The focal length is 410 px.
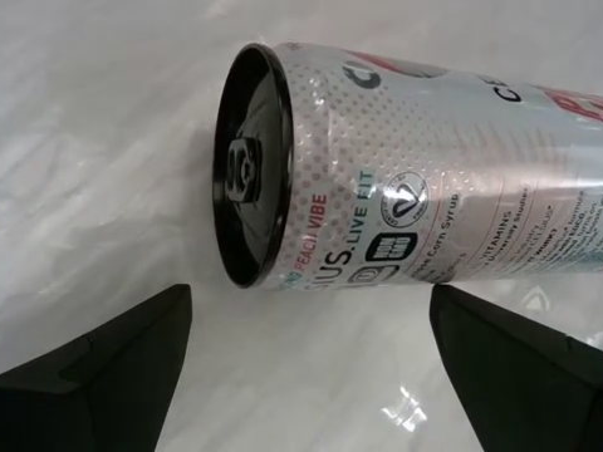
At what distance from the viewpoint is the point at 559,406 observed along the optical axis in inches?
2.65

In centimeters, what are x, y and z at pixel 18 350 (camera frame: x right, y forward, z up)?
(-7.2, 9.7, -3.2)

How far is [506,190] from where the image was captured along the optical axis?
0.095m

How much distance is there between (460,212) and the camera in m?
0.091

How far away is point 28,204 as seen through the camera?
0.332ft

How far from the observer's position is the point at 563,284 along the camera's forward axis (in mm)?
186

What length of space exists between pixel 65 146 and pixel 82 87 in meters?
0.018

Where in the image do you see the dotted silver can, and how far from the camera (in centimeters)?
(432,188), 8.7 centimeters

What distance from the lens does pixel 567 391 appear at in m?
0.066

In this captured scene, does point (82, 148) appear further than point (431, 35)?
No

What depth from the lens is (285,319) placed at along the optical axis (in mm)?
129

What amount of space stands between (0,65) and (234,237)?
7.7 cm

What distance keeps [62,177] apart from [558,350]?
11.8 cm

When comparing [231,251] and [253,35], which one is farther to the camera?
[253,35]

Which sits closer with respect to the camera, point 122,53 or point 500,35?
point 122,53

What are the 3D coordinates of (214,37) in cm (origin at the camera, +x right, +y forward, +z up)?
(-2.8, 12.7, 6.0)

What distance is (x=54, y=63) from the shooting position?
0.107 metres

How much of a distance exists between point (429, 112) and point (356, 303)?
0.236 ft
